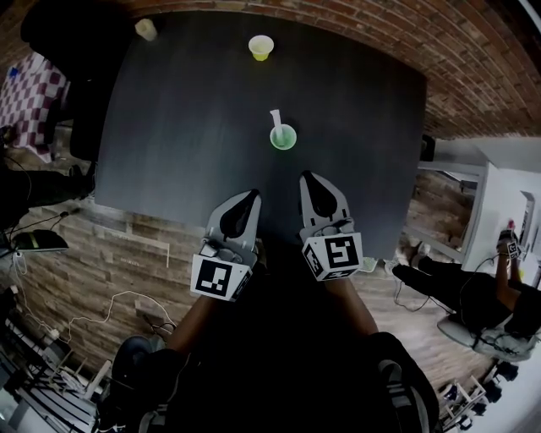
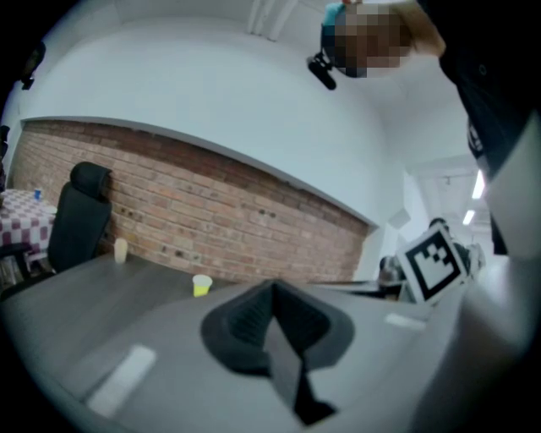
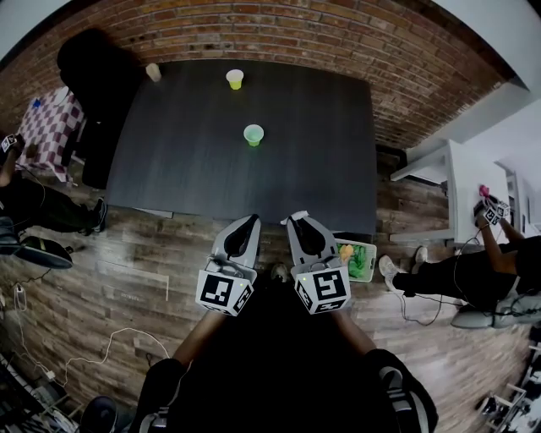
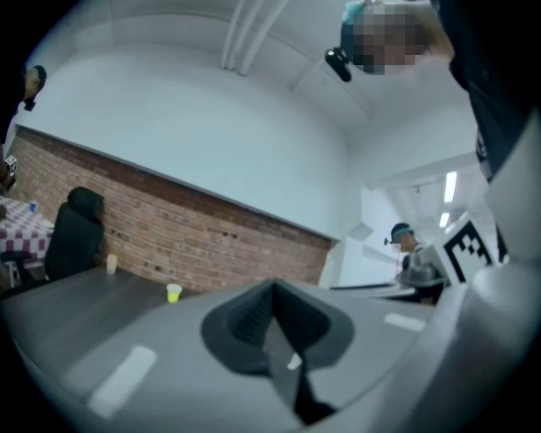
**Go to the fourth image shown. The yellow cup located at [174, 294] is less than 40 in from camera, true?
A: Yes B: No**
A

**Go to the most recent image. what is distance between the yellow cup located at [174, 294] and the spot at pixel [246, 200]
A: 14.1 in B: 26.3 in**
B

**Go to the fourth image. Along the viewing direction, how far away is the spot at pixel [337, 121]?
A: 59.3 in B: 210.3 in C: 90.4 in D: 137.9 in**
A

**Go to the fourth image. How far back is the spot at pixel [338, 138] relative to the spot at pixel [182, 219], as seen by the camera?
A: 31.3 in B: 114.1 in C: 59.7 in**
A

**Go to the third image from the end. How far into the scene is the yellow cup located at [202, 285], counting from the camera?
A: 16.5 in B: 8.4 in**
A

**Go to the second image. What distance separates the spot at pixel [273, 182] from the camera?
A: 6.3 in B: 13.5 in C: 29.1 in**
C

